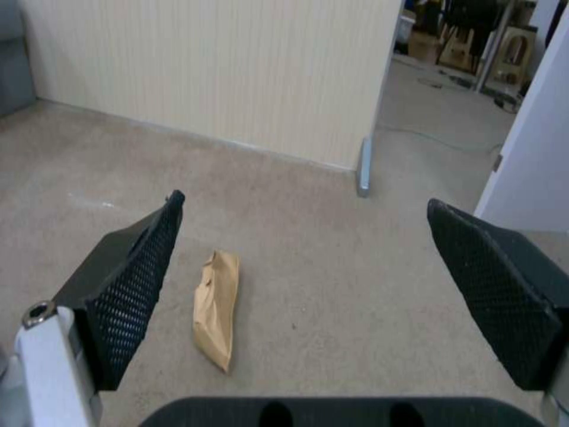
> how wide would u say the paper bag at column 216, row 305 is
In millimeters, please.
Maybe 76 millimeters.
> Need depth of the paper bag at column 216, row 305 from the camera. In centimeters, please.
Looks like 52.7 centimeters.
